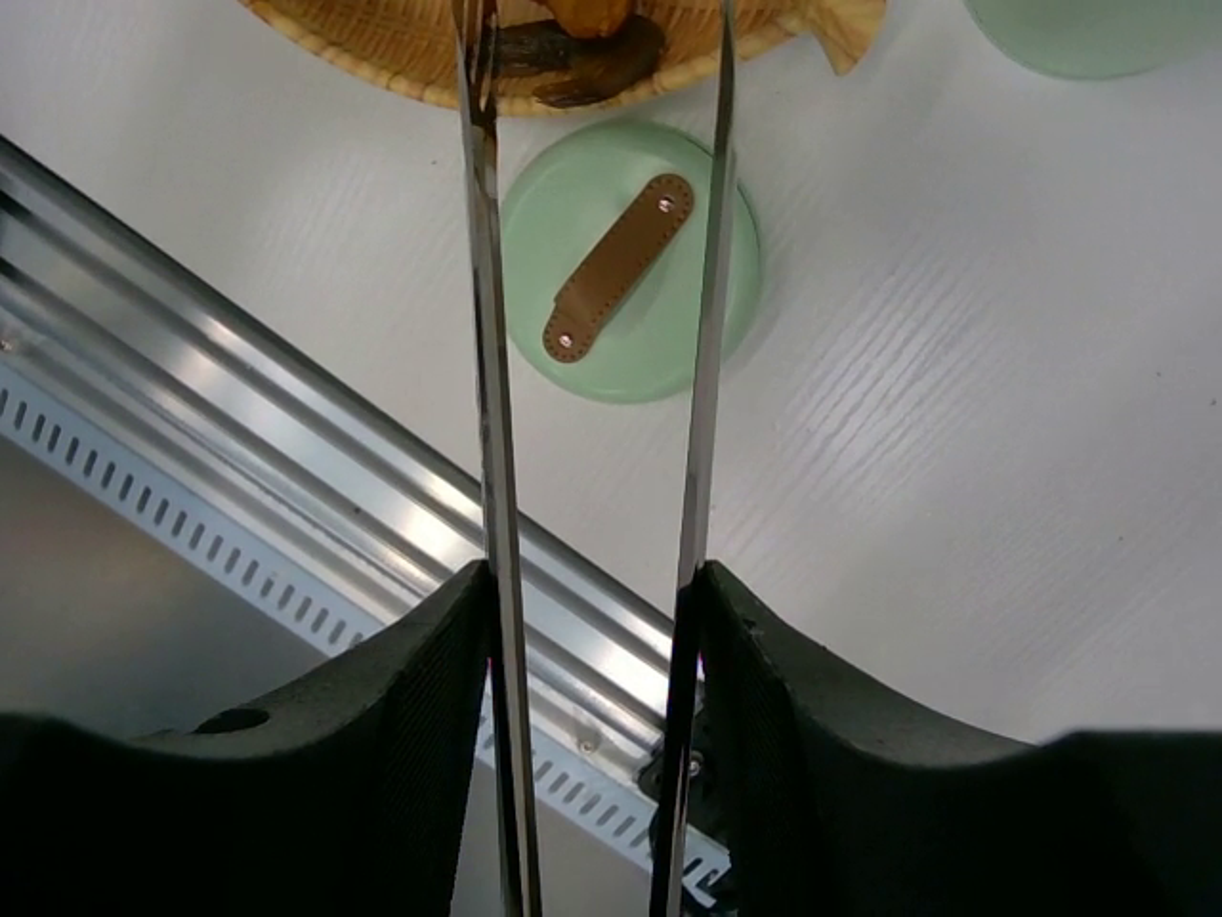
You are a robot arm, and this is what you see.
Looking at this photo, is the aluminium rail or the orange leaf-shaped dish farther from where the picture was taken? the aluminium rail
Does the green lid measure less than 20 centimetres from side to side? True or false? true
